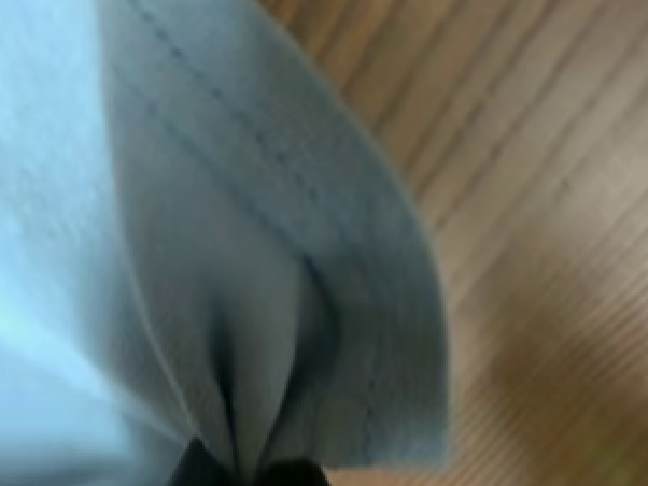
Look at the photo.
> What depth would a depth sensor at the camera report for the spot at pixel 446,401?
22.5 centimeters.
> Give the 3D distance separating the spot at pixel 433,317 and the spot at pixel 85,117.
11.5 centimeters.
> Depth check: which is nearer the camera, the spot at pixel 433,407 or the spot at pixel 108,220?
The spot at pixel 108,220.
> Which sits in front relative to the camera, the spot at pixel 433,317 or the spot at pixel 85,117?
The spot at pixel 85,117.
